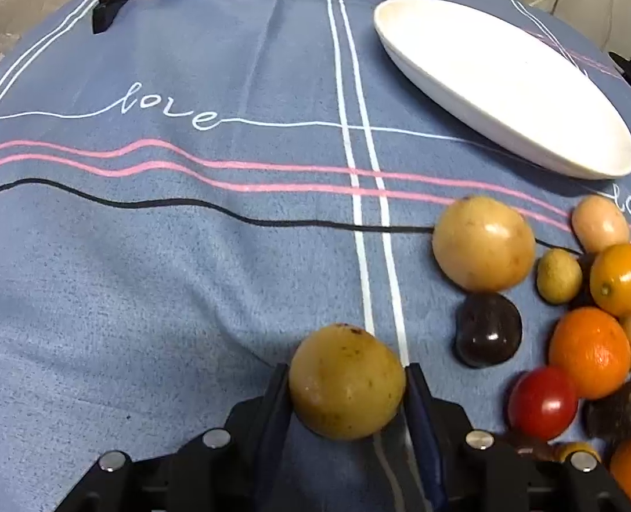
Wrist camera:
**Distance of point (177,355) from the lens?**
about 120 mm

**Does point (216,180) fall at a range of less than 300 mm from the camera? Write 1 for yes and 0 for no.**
1

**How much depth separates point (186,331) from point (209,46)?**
about 105 mm

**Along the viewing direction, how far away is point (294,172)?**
about 177 mm

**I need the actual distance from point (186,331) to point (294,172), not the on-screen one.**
about 94 mm

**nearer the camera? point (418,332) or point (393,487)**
point (393,487)

